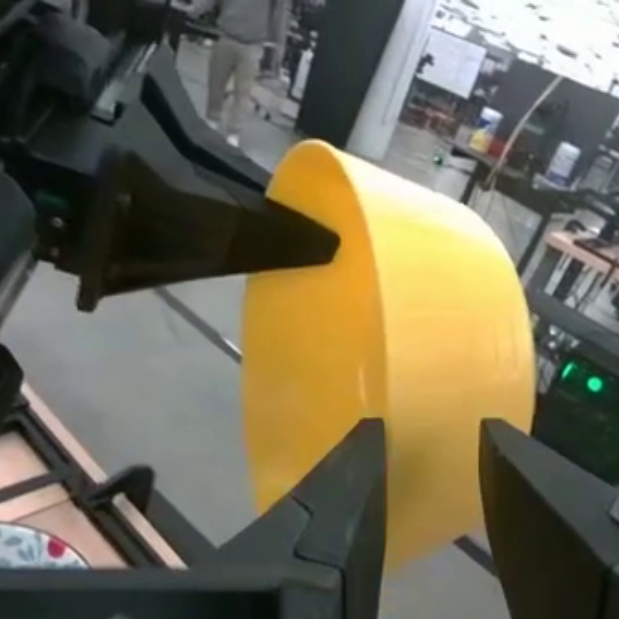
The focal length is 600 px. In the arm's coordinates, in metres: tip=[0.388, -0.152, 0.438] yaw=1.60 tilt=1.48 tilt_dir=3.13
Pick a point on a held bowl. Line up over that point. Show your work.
Held bowl: pixel (401, 370)
Going straight down, the gripper lands at: (408, 482)
Gap right in the image ≈ -0.009 m
Gap up in the image ≈ 0.011 m
Image right, in the arm's axes = (cos(yaw), sin(yaw)) = (cos(1.60), sin(1.60)) = (-0.029, 1.000)
Image up, in the arm's axes = (-sin(yaw), cos(yaw)) = (-1.000, -0.029)
Move = gap right × image right + gap up × image up = -0.009 × (-0.029, 1.000) + 0.011 × (-1.000, -0.029) = (-0.011, -0.009) m
Goal = tip + move = (0.388, -0.152) + (-0.011, -0.009) = (0.377, -0.161) m
Length of the move = √((-0.011)² + (-0.009)²) = 0.014 m
Lined up already (within 0.02 m)? 0.014 < 0.02, so yes
